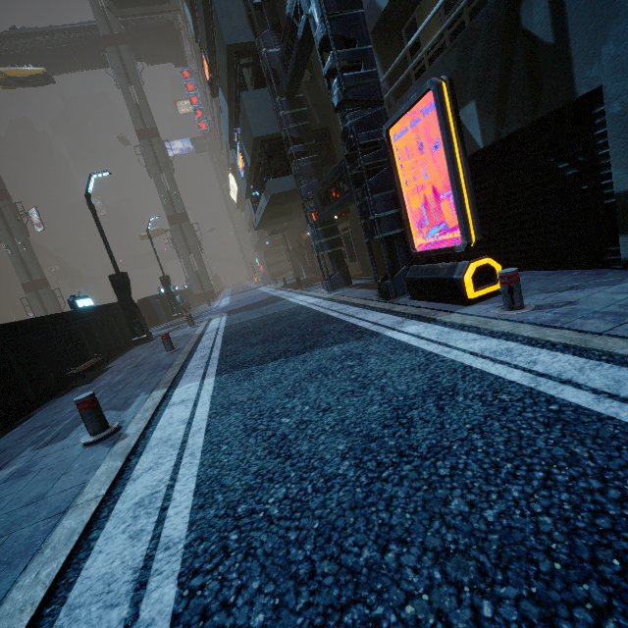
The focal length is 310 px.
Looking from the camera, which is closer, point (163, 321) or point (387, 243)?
point (387, 243)

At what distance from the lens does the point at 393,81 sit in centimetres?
845

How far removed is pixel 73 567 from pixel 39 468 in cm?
238

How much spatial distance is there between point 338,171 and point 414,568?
8339 mm

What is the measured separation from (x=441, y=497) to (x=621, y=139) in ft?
17.1

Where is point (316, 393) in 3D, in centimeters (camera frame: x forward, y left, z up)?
(358, -3, -91)

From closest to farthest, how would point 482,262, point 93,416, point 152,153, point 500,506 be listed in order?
point 500,506
point 93,416
point 482,262
point 152,153

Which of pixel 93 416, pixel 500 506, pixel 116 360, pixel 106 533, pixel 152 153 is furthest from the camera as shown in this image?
pixel 152 153

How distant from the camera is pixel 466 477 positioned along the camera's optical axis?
187cm

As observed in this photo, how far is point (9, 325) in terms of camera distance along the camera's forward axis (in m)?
7.20

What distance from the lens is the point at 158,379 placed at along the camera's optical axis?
21.0ft

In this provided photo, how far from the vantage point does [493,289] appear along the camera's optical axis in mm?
5008

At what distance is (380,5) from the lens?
7.46 meters

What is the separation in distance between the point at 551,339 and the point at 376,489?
2513mm

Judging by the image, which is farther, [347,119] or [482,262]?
[347,119]

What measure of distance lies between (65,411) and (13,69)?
37.2m

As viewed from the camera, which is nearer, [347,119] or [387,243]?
[347,119]

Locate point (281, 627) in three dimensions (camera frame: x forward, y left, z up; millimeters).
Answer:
(1376, 144, -1374)

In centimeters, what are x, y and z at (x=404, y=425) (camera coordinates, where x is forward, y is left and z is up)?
(254, -73, -90)

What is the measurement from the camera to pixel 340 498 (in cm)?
198

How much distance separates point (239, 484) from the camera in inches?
94.9

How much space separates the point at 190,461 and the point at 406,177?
5999 mm

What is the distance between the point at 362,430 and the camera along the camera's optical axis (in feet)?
8.65
